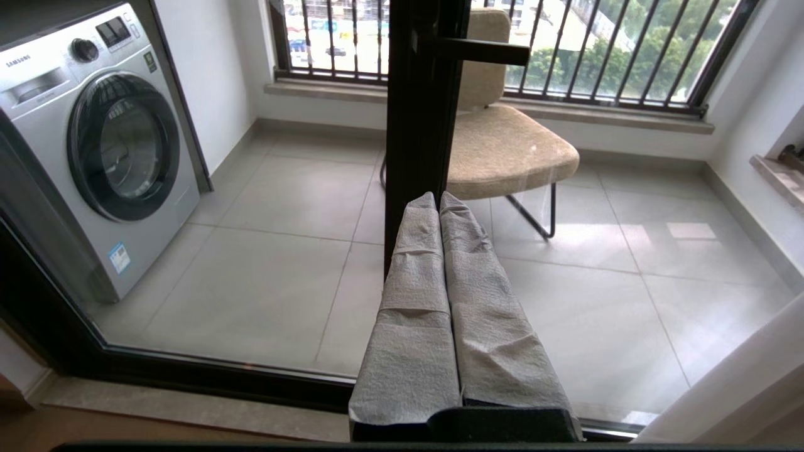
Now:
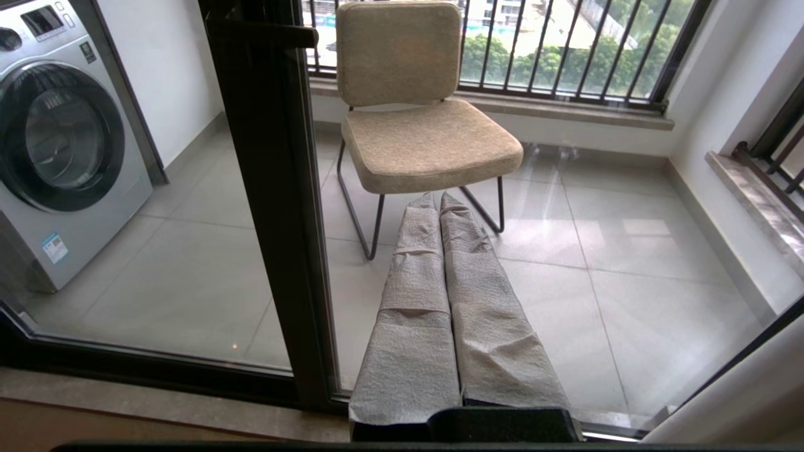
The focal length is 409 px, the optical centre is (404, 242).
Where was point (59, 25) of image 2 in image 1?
[127, 35]
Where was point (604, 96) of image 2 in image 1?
[643, 101]
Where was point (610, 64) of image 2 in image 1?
[650, 70]
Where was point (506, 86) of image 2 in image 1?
[545, 92]
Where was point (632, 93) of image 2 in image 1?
[672, 98]
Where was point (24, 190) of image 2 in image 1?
[97, 200]
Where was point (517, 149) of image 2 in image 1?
[574, 155]
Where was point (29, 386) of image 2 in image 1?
[107, 397]
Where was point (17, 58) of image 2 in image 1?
[93, 69]
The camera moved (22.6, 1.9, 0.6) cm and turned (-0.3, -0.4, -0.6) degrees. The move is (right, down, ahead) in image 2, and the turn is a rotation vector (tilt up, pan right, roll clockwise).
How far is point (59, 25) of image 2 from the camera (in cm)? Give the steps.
In image 1: (127, 35)
Lens distortion: too large to triangulate
Depth ≈ 124.4 cm
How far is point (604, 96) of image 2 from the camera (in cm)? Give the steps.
In image 1: (643, 101)
Lens distortion: small
Without the rotation = (643, 101) rotated by (0.3, 0.4, 0.6) degrees = (649, 101)
Disparity in x = 649 − 604 = 45 px
Pixels from centre = 649 − 404 = 245 px
Depth = (focal length × move right − pixels from centre × move ahead) ÷ disparity = (409 × 22.6 − 245 × 0.6) ÷ 45 = (9243.4 − 147) ÷ 45 = 9096.4 ÷ 45 = 202.1 cm
